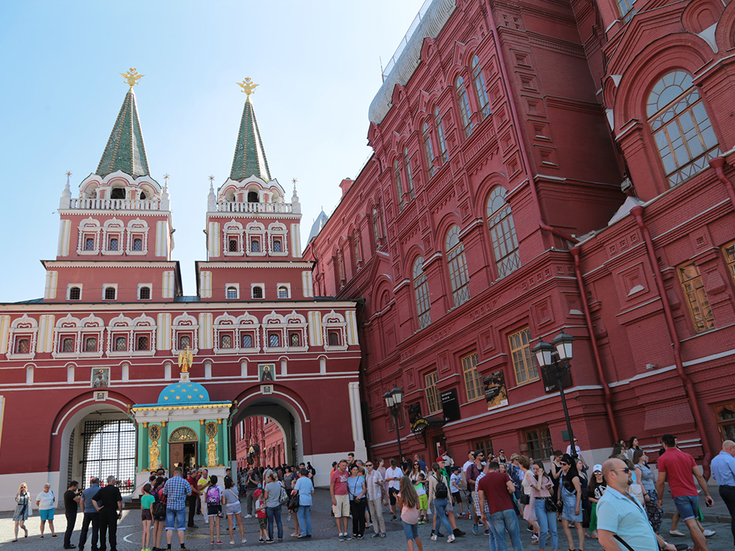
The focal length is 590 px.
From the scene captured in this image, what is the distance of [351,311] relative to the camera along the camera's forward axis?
34613 mm

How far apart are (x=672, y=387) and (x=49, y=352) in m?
28.3

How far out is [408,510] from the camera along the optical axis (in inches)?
371

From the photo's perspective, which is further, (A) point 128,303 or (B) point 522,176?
(A) point 128,303

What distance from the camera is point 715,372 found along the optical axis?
48.1 ft

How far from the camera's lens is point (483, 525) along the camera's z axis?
1356 centimetres

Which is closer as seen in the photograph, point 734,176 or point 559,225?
point 734,176

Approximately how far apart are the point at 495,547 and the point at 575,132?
16.6 m

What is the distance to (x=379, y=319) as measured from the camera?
32960mm

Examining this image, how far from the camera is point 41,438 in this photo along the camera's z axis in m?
28.8

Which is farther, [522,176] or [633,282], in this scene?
[522,176]

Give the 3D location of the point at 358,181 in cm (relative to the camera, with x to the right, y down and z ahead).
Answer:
(-56, -564, 3540)

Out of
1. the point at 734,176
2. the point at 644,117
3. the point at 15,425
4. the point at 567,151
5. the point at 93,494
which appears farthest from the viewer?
the point at 15,425

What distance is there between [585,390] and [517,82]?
36.6 feet

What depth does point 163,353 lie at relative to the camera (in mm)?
31285

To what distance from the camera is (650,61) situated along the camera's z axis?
17.6m

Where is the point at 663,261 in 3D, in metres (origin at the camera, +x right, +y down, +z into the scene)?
(8.06, -0.37, 16.34)

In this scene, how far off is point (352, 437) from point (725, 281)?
21988 millimetres

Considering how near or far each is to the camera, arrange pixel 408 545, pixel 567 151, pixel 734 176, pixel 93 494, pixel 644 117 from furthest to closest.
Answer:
pixel 567 151 > pixel 644 117 > pixel 734 176 > pixel 93 494 > pixel 408 545

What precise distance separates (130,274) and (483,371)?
70.5 ft

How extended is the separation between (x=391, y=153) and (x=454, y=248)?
814 centimetres

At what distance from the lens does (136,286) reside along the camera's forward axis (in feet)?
110

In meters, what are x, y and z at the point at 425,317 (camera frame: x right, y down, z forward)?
(2.63, 1.93, 27.13)
